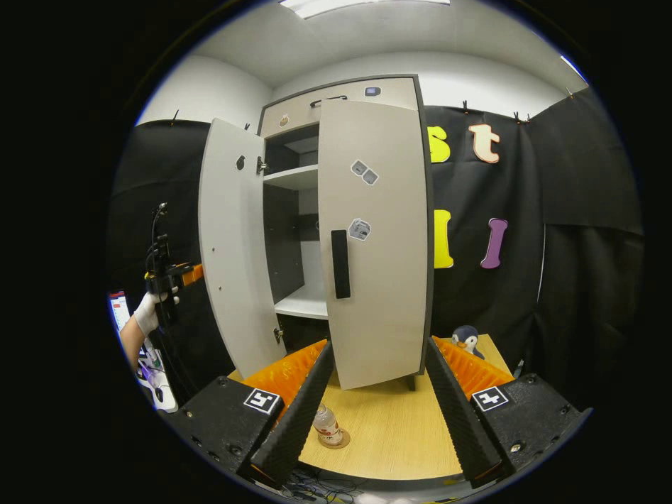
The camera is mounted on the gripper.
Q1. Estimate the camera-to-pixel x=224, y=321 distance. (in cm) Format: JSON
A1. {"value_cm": 48.2}

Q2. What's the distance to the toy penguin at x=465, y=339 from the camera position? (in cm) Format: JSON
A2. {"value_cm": 54.3}

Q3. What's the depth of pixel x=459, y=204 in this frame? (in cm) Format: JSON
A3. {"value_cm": 88.1}

